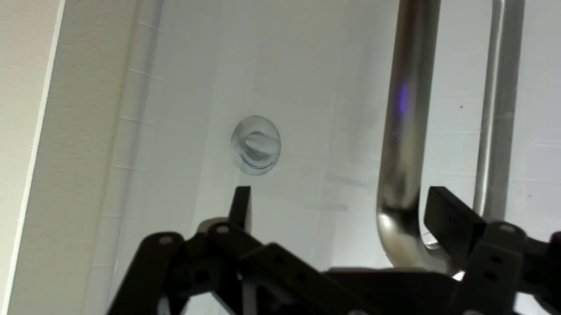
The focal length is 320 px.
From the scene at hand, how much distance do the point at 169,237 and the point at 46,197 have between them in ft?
2.252

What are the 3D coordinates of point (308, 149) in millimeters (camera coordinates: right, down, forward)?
(81, -27, 968)

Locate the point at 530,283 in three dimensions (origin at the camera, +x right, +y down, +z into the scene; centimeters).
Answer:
(9.0, 4.5, 11.6)

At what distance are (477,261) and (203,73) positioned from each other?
776mm

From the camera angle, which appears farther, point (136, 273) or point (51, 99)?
point (51, 99)

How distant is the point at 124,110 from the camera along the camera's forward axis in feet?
2.334

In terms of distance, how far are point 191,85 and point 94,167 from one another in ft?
0.924

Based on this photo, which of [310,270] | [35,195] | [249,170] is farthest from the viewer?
[249,170]

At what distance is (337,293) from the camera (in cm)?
7.6

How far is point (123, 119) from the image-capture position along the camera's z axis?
2.334ft

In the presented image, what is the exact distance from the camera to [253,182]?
912mm

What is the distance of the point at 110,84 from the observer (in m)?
0.693

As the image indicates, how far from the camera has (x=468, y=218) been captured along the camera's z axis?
0.416 feet

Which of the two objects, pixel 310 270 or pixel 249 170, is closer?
pixel 310 270

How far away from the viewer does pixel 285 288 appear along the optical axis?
0.081m

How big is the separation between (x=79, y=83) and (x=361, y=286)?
0.745 metres

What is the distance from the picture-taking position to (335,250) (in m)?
1.028
